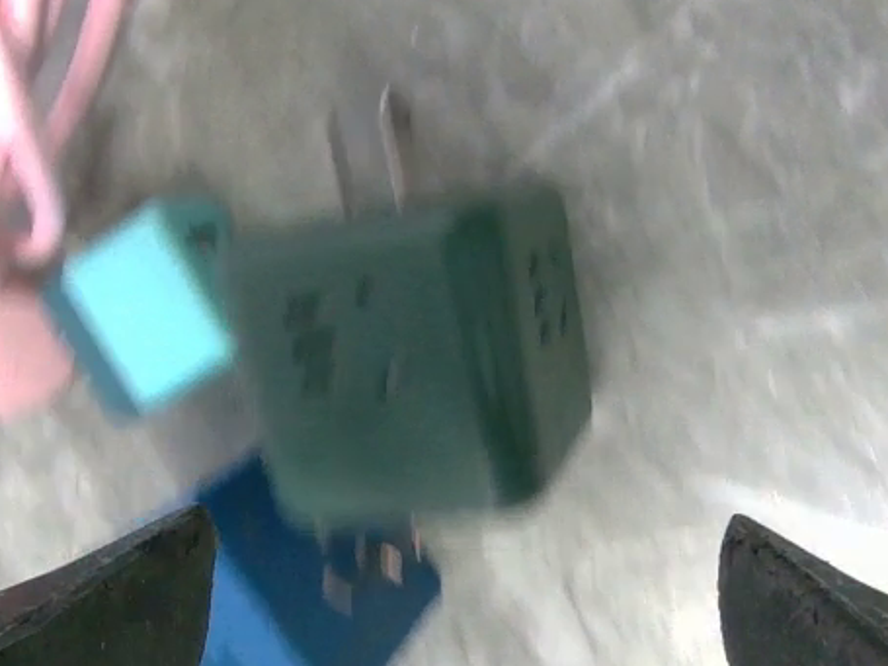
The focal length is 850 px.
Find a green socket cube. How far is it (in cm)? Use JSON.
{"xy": [408, 325], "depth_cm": 14.2}
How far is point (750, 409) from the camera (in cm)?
18.9
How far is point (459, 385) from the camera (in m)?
0.143
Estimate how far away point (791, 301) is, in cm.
17.9
